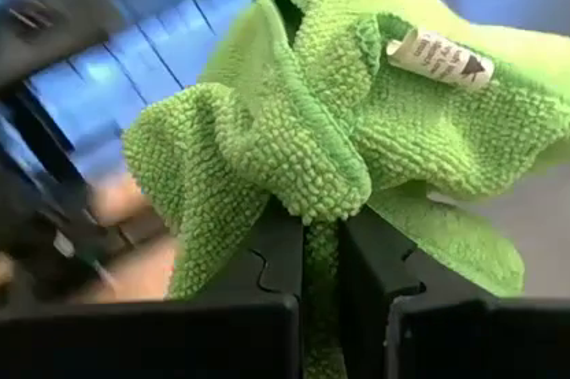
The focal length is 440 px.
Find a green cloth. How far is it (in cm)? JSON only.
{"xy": [307, 125], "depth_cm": 9.1}
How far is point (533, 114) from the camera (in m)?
0.106
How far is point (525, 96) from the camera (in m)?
0.107
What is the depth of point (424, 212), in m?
0.114
